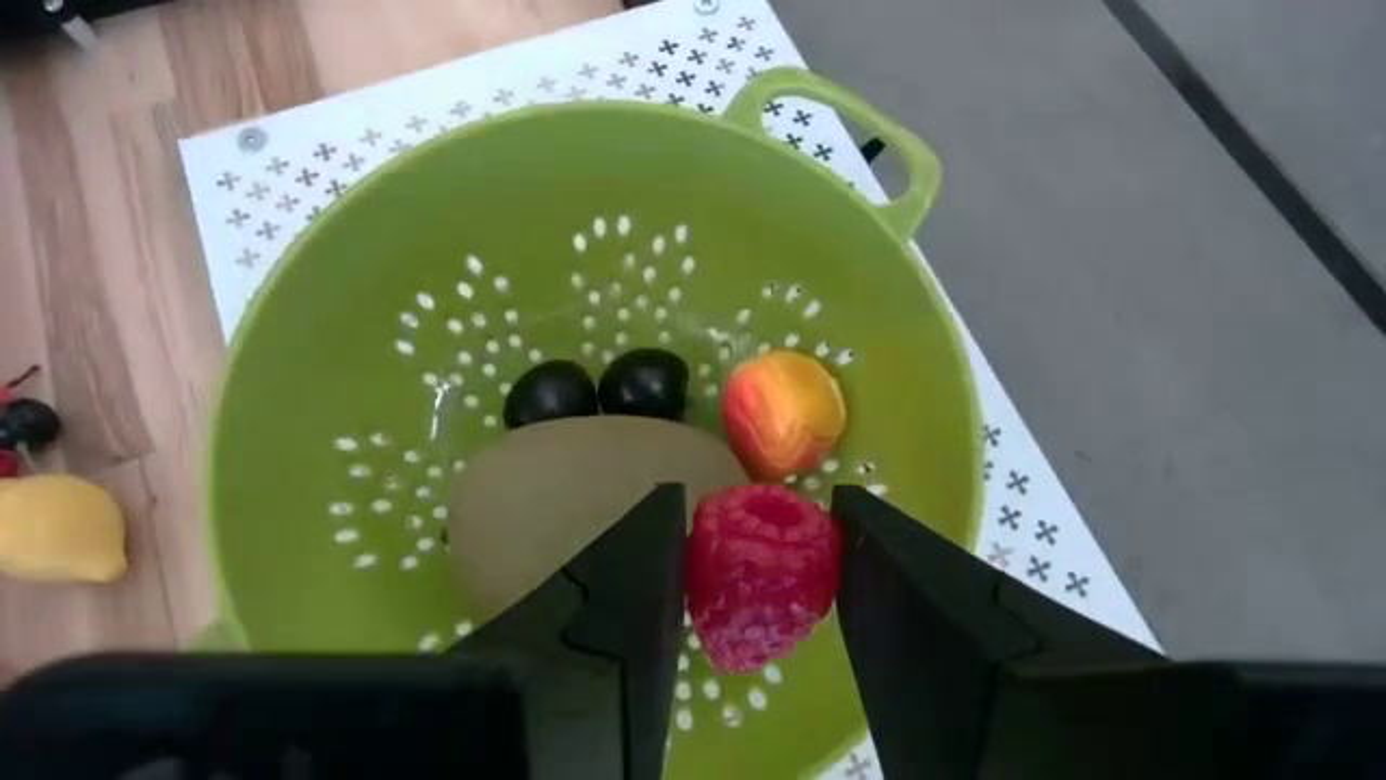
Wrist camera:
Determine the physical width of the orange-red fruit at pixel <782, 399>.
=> 31 mm
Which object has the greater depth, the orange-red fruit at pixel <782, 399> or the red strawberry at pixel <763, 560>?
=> the orange-red fruit
